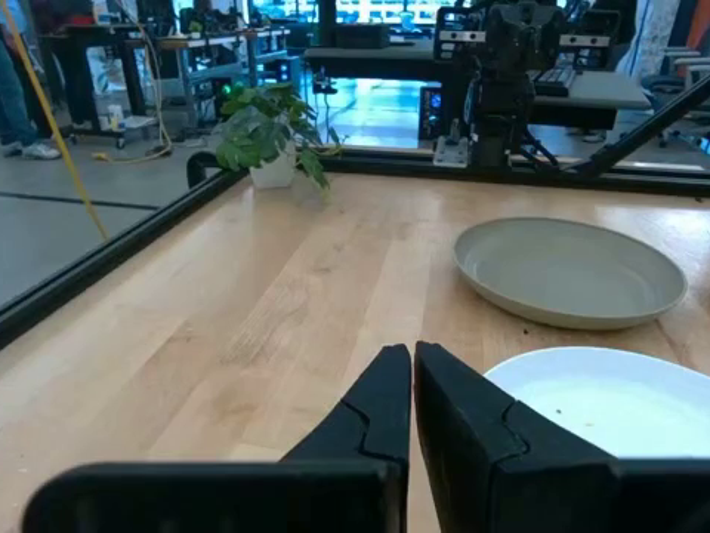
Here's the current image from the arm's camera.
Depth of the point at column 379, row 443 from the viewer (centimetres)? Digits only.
6.2
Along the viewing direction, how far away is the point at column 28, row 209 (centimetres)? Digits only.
248.8
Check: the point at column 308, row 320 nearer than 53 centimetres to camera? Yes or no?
Yes
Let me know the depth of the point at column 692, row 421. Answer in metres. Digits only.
0.281
